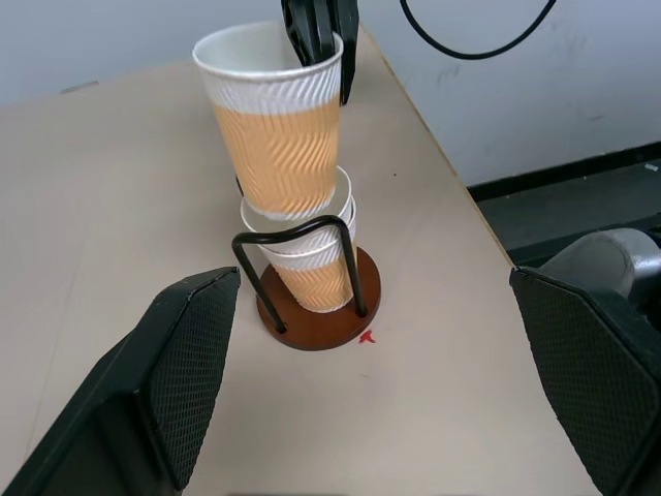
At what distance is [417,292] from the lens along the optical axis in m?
0.326

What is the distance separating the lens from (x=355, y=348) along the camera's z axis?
0.999ft

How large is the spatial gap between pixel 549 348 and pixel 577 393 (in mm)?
12

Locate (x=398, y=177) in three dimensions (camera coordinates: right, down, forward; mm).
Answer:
(66, -73, 406)

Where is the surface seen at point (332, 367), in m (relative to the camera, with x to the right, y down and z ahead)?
(0.000, 0.086, 0.299)

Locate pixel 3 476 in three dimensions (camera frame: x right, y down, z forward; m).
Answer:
(-0.234, 0.161, 0.286)

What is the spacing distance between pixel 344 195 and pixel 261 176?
0.197 ft

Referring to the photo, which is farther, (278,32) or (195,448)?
(278,32)

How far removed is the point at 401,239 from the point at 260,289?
0.140 meters

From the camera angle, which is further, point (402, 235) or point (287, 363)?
point (402, 235)

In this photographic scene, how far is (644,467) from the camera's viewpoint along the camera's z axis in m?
0.061

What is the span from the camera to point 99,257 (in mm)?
401

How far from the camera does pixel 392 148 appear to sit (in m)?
0.431

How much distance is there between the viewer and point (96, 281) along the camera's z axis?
1.256ft

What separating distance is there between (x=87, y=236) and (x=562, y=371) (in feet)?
1.502

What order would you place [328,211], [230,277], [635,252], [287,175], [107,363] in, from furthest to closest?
[635,252] → [328,211] → [287,175] → [230,277] → [107,363]

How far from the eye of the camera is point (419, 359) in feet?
0.963

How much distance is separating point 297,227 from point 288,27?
10.3 cm

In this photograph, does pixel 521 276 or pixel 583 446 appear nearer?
pixel 583 446

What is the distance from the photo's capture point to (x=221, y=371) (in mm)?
89

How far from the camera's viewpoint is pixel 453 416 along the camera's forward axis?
10.50 inches

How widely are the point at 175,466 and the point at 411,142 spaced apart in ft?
1.351

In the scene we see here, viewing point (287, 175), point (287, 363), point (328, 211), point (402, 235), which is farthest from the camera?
point (402, 235)
